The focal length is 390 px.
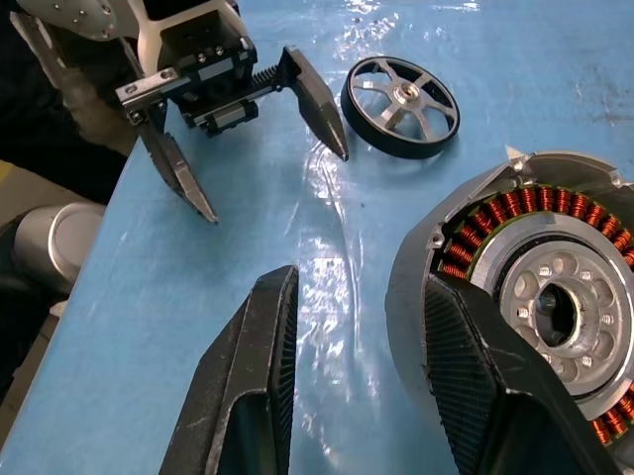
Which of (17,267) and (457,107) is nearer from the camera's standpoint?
(457,107)

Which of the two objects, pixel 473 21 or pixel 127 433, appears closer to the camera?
pixel 127 433

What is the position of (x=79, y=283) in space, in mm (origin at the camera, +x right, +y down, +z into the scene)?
(-135, 24, 223)

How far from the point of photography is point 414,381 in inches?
3.82

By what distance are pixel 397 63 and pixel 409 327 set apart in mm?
234

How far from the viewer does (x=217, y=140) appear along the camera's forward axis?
27.5 cm

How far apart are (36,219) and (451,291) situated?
35.8cm

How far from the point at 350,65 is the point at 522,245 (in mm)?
252

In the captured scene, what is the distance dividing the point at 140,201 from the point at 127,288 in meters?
0.062

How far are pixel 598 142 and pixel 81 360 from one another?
35.3 centimetres

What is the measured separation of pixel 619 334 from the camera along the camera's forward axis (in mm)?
105

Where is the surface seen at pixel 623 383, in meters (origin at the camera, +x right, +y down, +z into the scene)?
(0.084, 0.038, 0.104)

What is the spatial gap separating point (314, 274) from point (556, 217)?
0.129 meters

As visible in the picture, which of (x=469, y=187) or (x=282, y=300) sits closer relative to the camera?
(x=282, y=300)

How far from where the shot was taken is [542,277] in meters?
0.110

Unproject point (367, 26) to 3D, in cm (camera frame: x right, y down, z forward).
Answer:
(4.9, -19.6, 34.5)

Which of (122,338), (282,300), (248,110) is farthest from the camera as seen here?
(248,110)

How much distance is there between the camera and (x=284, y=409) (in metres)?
0.068

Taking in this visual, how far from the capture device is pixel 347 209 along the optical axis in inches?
9.47

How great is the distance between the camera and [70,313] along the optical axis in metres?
0.213

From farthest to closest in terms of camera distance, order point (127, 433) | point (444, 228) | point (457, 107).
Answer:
point (457, 107) > point (127, 433) > point (444, 228)

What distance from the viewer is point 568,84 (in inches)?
11.80

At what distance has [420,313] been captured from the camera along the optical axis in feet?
0.306
